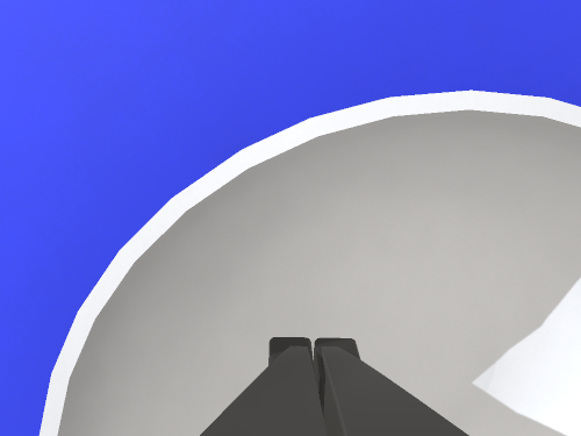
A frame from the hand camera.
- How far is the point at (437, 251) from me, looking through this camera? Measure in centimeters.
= 14.6
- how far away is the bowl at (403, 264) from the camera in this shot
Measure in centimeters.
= 14.7
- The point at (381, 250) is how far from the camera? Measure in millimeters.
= 145
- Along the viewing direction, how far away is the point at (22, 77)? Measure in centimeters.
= 13.2
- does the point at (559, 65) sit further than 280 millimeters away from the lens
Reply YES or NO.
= NO.
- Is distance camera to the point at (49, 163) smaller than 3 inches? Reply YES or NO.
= NO.
